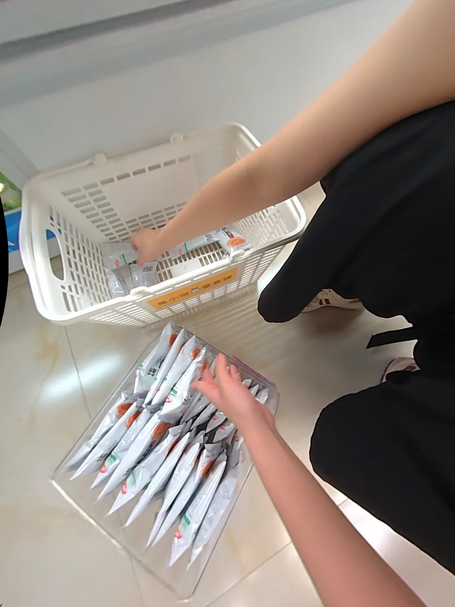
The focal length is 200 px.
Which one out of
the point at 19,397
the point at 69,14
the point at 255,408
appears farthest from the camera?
the point at 19,397

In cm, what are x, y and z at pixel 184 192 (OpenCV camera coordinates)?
(-10.7, -27.4, 50.4)

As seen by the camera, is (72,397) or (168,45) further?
(72,397)

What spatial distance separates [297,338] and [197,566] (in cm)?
42.2

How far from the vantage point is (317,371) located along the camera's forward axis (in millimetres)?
488

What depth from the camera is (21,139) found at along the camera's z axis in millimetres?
330

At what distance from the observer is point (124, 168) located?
415 mm

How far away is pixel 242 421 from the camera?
23.4 cm

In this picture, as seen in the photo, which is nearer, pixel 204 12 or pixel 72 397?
pixel 204 12

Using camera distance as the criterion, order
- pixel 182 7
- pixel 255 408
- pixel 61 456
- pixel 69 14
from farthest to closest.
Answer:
pixel 61 456 → pixel 182 7 → pixel 69 14 → pixel 255 408

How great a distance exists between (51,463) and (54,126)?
0.63m

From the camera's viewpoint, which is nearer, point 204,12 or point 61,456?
point 204,12

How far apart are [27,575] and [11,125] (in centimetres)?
75.3

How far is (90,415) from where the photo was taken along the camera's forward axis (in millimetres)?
457

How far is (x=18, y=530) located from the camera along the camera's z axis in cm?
38.2

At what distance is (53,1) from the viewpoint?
262mm

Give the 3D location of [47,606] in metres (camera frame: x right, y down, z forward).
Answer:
(-0.300, 0.507, 0.340)

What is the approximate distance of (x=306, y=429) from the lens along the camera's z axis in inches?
17.28

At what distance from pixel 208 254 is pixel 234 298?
0.15 m

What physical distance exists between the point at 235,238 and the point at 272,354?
0.32 metres

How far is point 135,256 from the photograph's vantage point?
531mm

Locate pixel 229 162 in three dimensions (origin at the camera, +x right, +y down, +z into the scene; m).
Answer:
(0.005, -0.322, 0.464)

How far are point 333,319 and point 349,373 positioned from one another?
131 millimetres
